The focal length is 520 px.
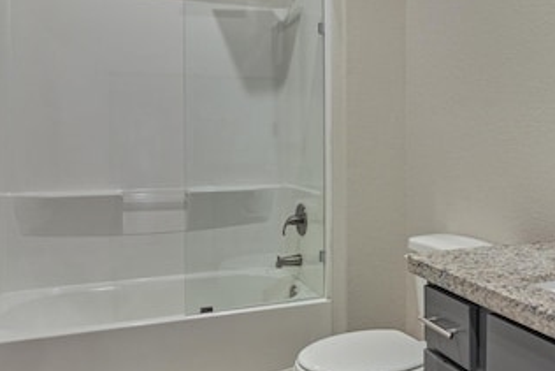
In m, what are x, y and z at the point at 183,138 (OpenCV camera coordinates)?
(-0.54, -0.29, 3.12)

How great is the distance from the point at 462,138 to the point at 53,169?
2201 millimetres

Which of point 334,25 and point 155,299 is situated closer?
point 334,25

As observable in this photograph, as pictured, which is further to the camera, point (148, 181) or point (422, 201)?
point (148, 181)

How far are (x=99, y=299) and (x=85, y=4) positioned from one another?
5.33ft

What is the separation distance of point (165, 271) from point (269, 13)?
1579 mm

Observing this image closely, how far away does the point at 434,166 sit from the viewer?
221cm

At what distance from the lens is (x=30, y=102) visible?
2941 mm

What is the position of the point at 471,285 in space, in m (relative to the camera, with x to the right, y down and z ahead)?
(0.40, 0.20, 1.05)

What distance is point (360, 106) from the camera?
2.37 meters

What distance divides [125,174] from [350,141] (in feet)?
4.64

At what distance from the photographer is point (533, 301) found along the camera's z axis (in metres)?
0.91

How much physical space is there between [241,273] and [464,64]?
4.93 feet

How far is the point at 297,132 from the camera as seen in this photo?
9.07 ft

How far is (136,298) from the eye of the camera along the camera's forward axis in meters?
2.96

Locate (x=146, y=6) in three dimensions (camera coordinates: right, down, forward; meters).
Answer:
(-0.76, -1.06, 3.06)

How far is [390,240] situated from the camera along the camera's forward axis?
246cm

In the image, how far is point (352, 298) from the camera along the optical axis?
244 cm

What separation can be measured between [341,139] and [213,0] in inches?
43.1

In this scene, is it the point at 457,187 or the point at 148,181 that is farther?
the point at 148,181

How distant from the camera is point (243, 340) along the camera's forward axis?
2.41 meters
